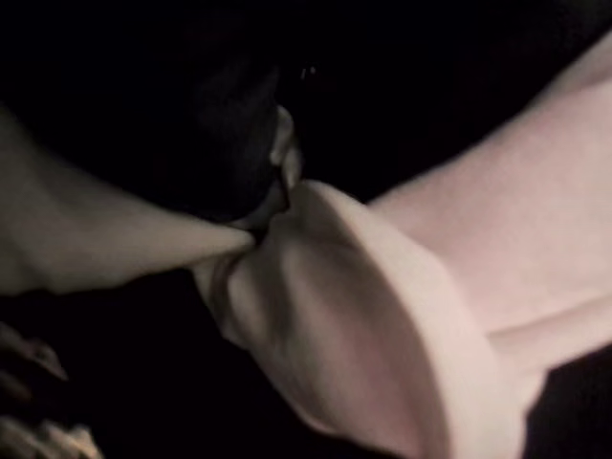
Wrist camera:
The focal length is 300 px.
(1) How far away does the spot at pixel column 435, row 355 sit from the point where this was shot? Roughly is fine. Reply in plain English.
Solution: Approximately 7 centimeters.
